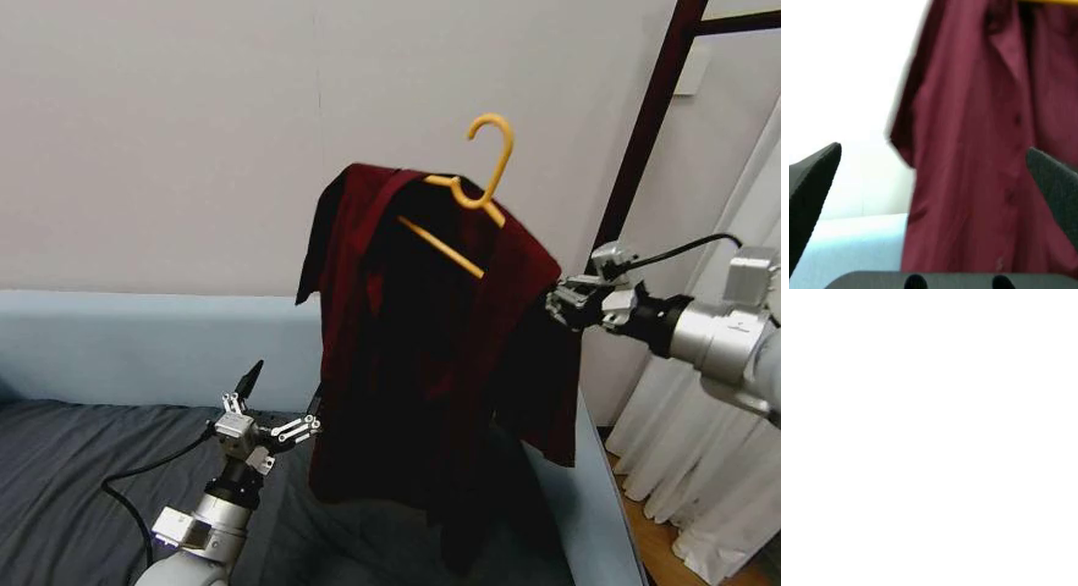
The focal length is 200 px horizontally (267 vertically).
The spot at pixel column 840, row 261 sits 0.512m from the camera.
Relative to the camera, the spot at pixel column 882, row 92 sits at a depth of 0.647m.
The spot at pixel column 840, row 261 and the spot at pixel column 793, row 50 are 0.481m apart.
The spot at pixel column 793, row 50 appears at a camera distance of 0.540m.
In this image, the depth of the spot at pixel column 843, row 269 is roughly 0.514m.
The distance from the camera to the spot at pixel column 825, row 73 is 0.579m.
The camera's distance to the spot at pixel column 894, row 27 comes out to 0.639m.
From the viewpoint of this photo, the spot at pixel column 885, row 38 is 0.631m away.
